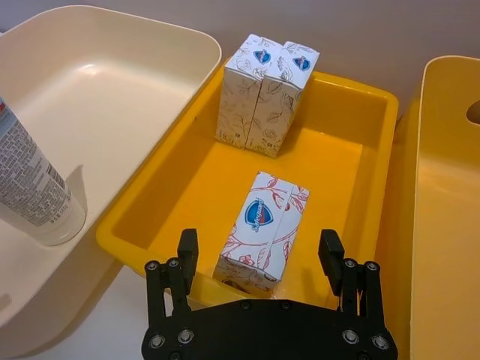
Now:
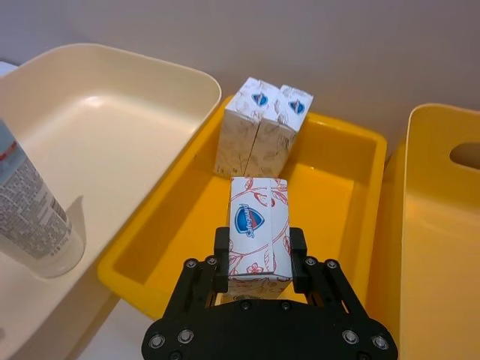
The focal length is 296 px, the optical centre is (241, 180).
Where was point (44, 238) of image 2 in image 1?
[42, 204]
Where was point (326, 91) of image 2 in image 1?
[334, 47]
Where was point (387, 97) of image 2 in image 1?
[400, 51]
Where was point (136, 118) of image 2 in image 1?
[134, 86]
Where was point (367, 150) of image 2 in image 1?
[376, 111]
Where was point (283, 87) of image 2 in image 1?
[286, 43]
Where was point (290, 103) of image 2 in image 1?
[295, 60]
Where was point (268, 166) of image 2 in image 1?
[272, 129]
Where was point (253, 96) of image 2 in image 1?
[255, 53]
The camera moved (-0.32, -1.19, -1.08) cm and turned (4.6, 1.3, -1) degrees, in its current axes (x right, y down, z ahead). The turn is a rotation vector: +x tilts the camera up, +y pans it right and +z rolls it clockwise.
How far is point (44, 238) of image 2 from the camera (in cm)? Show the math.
In image 1: (42, 204)
Lens distortion: small
With the camera's turn undone = (42, 204) rotated by (-4.6, -1.3, 1) degrees = (30, 225)
Shift in x = 30 − 44 = -14 px
Pixels from centre = 30 − 241 = -211 px
Depth = (focal length × move right − pixels from centre × move ahead) / shift = (296 × (-0.32) − (-211) × (-1.08)) / (-14) = (-94.72 − 227.88) / (-14) = -322.6 / (-14) = 23.0 cm
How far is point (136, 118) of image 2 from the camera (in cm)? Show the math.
In image 1: (134, 86)
Lens distortion: small
With the camera's turn undone = (134, 86) rotated by (-4.6, -1.3, 1) degrees = (130, 109)
Shift in y = 109 − 118 = -9 px, too small to triangulate
Depth ≈ 41.1 cm
